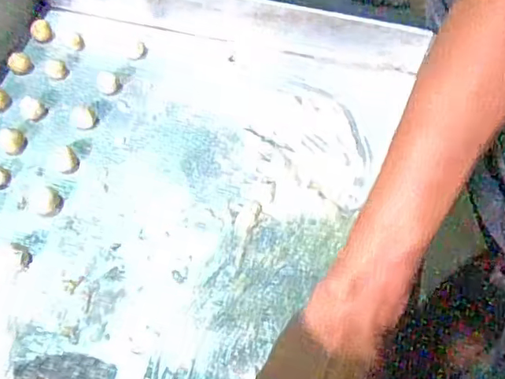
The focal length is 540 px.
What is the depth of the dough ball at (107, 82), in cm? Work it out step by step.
Edges: (96, 83), (120, 83)
Real size ≈ 2.5 cm
Size in pixels = 120 - 96 = 24 px
Distance = focal length × real size / size in pixels = 540 × 2.5 / 24 = 56.2 cm
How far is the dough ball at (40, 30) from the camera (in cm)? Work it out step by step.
Edges: (41, 19), (41, 42)
Real size ≈ 2.6 cm
Size in pixels = 42 - 19 = 23 px
Distance = focal length × real size / size in pixels = 540 × 2.6 / 23 = 61.0 cm
